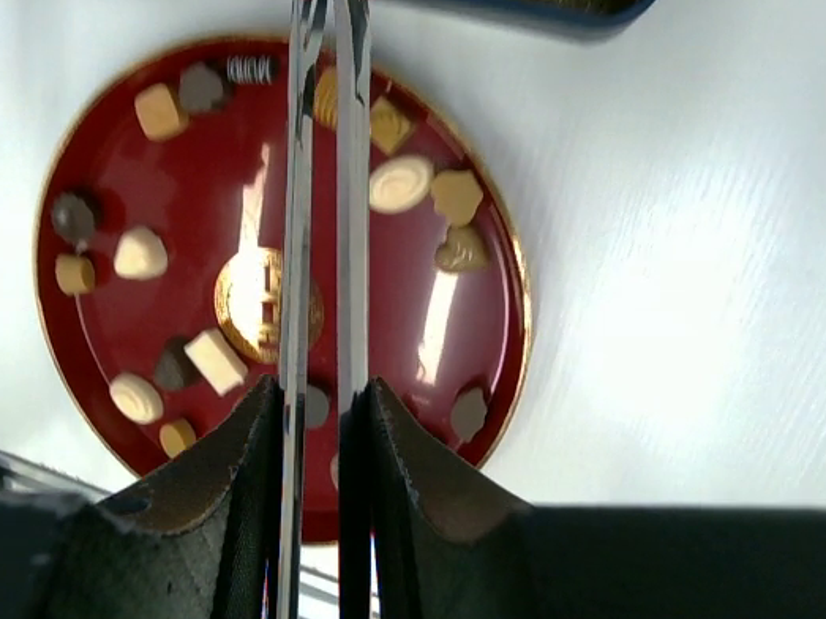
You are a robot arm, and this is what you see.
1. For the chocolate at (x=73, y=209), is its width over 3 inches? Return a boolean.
false
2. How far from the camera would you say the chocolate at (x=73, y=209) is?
about 14.6 inches
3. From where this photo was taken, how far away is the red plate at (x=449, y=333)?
about 13.5 inches
